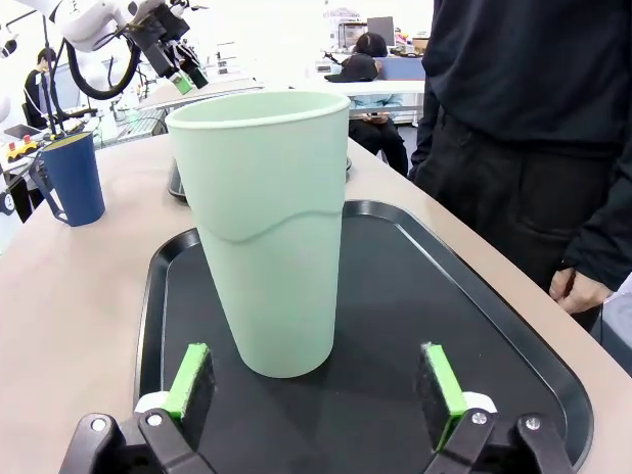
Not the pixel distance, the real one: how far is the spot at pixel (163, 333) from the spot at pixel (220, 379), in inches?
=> 2.8 inches
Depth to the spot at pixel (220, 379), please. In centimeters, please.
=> 22.5 centimeters
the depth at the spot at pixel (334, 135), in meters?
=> 0.158 meters
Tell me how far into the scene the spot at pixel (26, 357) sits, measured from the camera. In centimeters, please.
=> 23.9 centimeters
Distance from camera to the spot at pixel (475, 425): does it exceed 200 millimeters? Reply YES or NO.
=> NO
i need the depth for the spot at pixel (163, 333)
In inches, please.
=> 10.4 inches
